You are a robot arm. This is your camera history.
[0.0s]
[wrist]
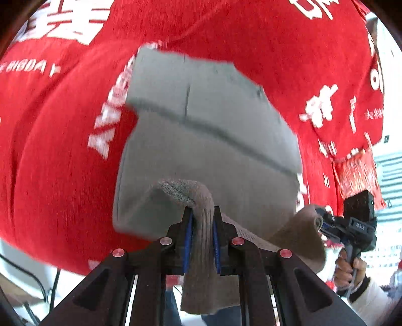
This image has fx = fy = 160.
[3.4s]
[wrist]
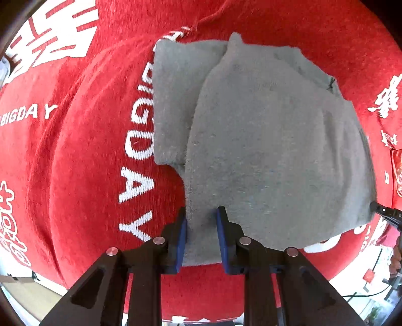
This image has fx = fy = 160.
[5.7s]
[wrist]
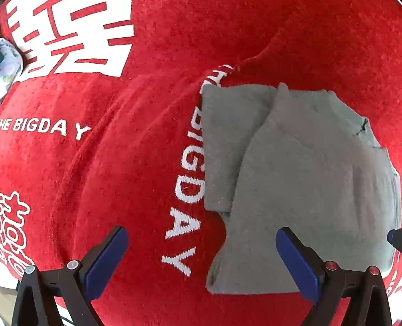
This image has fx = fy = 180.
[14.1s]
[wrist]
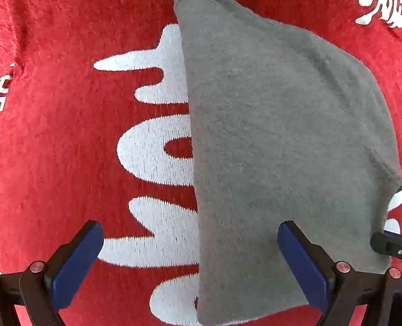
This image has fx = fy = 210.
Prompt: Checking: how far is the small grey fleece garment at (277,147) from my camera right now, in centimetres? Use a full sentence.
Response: The distance from the camera to the small grey fleece garment at (277,147) is 13.2 cm.

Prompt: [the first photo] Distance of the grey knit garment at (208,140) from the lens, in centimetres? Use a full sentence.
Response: The scene depth at the grey knit garment at (208,140) is 27.1 cm.

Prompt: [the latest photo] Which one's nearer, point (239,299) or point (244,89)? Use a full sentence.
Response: Comparing how far point (239,299) and point (244,89) are from the camera, the nearer is point (239,299).

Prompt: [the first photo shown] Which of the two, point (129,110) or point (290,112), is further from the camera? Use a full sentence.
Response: Seen from the camera, of point (129,110) and point (290,112) the further one is point (290,112).

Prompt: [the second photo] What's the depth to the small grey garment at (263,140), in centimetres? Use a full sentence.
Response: The scene depth at the small grey garment at (263,140) is 14.6 cm.

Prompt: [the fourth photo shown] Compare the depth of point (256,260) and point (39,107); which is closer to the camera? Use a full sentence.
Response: Between point (256,260) and point (39,107), the one closer to the camera is point (256,260).

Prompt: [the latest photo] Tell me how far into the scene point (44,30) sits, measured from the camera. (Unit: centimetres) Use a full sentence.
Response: Along the camera's viewing axis, point (44,30) is 16.6 cm out.

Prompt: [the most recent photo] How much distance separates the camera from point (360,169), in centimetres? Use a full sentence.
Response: Point (360,169) lies at roughly 13.8 cm from the camera.

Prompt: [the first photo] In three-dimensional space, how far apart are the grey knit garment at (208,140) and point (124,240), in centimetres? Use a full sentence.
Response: The straight-line distance between the grey knit garment at (208,140) and point (124,240) is 21.4 cm.

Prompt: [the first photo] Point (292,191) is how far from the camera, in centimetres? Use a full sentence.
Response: The distance from the camera to point (292,191) comes out to 38.6 cm.

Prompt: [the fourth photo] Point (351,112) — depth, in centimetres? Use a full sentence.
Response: The z-distance from the camera to point (351,112) is 15.1 cm.

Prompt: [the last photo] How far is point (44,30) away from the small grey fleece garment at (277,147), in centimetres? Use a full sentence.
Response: From point (44,30) to the small grey fleece garment at (277,147) it is 28.6 cm.

